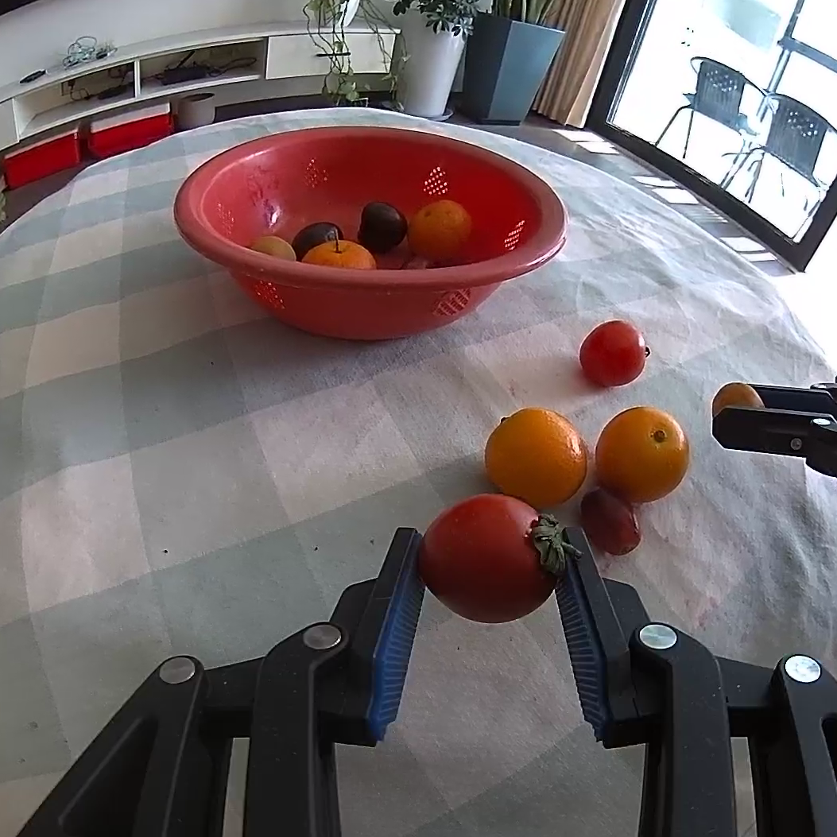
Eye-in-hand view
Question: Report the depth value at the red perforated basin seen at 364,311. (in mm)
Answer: 188 mm.

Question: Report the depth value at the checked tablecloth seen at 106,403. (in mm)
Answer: 165 mm.

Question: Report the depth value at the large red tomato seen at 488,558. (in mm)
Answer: 101 mm.

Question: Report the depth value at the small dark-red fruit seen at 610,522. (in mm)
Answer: 174 mm.

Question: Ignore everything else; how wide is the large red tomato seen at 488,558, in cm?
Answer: 2.6 cm.

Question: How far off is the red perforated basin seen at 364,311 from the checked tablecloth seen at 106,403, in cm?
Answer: 12.3 cm.

